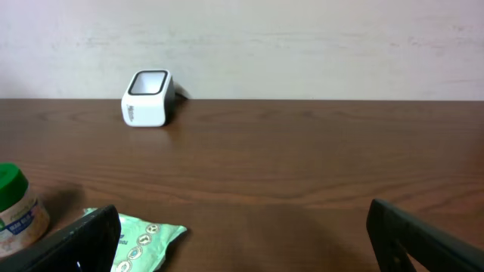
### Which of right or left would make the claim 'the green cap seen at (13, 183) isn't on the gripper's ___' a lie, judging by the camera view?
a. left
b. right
a

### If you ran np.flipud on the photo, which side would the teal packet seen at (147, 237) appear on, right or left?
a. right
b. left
b

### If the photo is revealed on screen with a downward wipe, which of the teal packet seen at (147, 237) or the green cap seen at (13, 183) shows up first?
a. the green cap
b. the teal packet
a

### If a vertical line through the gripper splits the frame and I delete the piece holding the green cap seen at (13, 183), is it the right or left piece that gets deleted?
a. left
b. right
a

